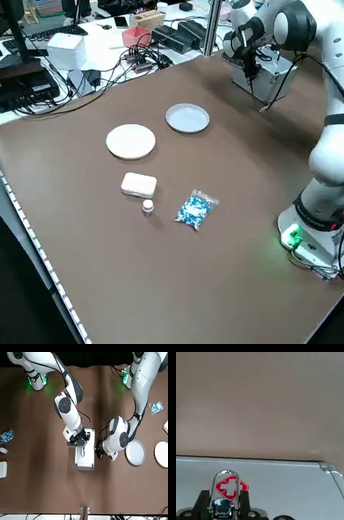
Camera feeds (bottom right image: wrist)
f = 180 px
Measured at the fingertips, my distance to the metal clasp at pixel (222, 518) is 17 millimetres.
